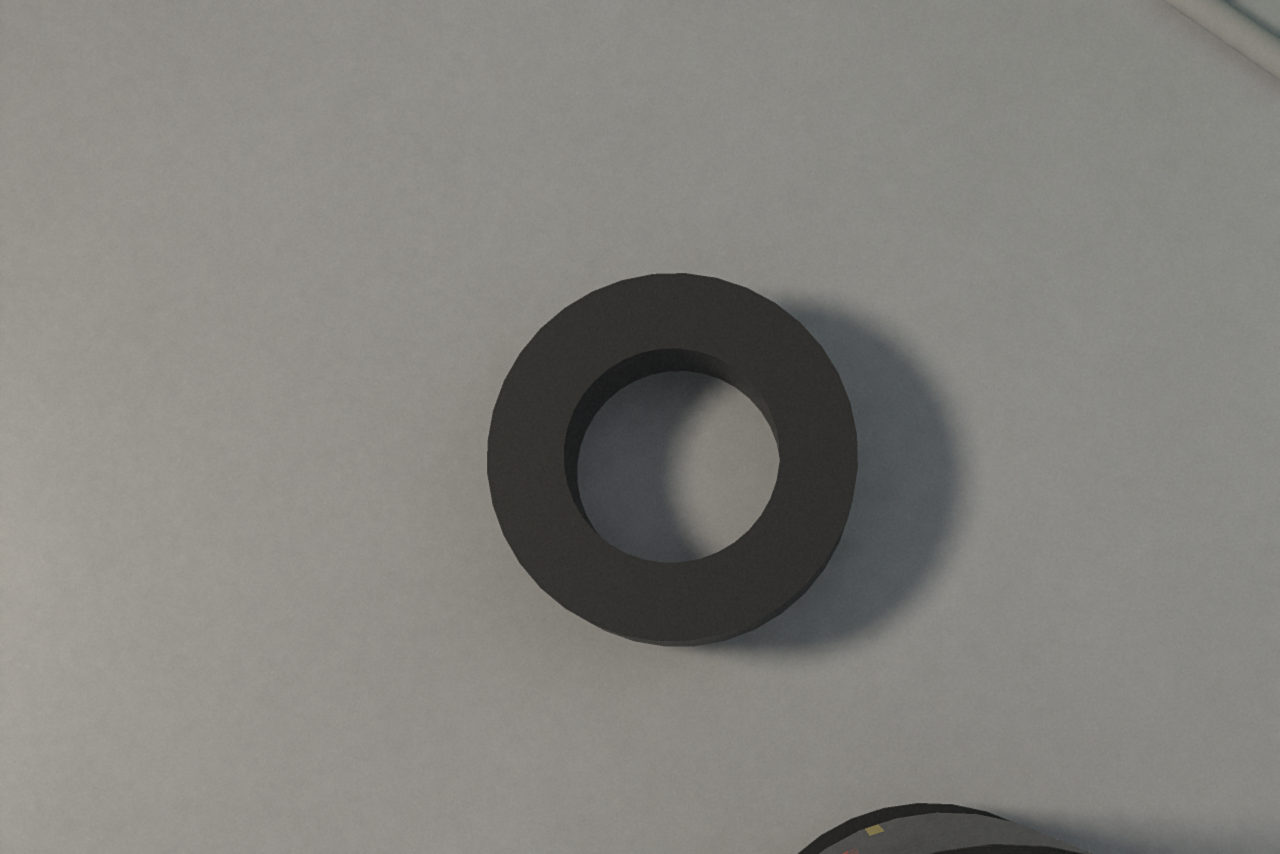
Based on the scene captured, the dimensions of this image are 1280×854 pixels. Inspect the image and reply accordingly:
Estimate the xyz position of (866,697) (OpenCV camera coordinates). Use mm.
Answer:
(35, 41, 307)

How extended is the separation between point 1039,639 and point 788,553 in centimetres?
4.4

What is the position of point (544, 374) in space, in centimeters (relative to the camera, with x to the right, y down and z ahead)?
(-1.4, -0.8, 29.9)

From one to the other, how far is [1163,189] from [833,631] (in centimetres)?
8.7

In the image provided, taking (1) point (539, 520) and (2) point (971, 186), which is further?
(2) point (971, 186)

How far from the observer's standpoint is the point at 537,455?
0.297m

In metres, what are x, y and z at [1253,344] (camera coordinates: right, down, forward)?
(0.095, -0.013, 0.310)

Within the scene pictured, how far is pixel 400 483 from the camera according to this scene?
0.317 meters

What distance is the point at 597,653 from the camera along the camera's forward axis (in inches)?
12.24

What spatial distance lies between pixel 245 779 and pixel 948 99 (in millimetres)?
155

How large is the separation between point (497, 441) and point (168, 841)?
0.271 feet

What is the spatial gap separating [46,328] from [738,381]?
0.114 metres

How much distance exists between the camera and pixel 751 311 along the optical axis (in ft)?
0.977

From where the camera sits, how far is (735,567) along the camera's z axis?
292 millimetres

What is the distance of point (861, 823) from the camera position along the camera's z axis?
0.282m

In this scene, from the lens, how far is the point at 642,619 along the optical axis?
292 millimetres

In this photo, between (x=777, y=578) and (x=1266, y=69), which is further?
(x=1266, y=69)

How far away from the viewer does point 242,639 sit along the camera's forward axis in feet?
1.035

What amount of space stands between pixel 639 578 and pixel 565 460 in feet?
0.070

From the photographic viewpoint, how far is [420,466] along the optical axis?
1.042ft
